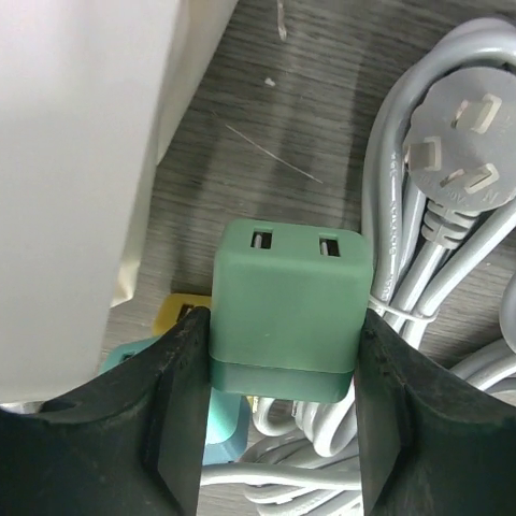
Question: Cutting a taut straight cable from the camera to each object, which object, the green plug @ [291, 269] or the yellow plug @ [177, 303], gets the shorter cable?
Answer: the green plug

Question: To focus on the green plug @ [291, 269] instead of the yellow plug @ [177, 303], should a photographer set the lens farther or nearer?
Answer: nearer

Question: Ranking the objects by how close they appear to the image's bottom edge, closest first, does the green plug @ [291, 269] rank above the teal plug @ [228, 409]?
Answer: no

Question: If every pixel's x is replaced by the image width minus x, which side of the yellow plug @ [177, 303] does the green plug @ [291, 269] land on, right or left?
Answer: left

